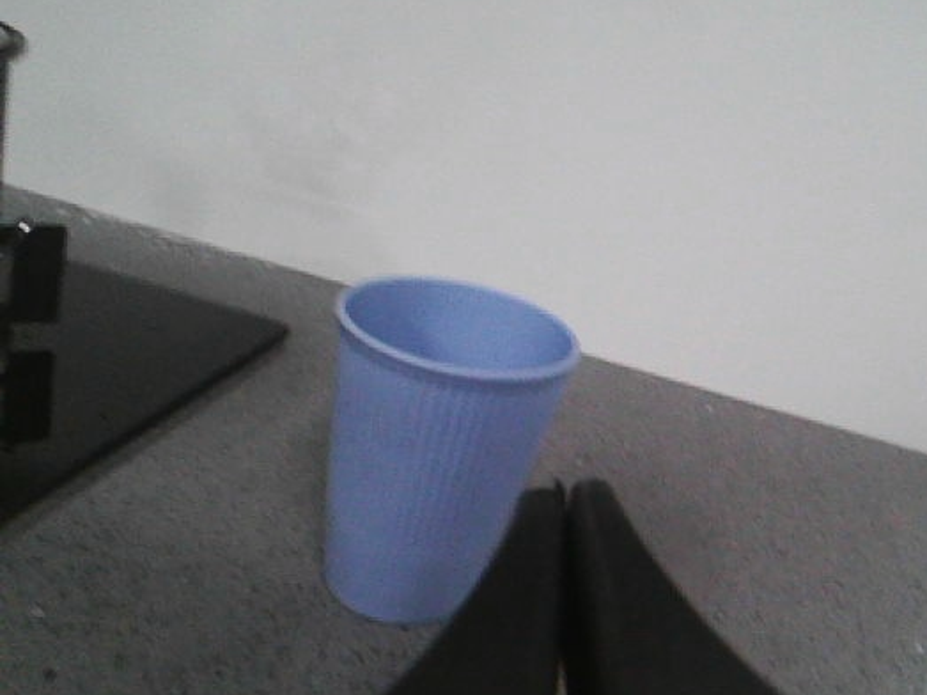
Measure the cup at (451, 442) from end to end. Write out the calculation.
True span: about 11.9 cm
Endpoints: (443, 618), (460, 283)
Span in the image = sqrt((460 - 443)^2 + (618 - 283)^2) = 335 px
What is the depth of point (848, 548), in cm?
45.0
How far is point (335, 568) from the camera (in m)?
0.296
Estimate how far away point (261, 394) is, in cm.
42.6
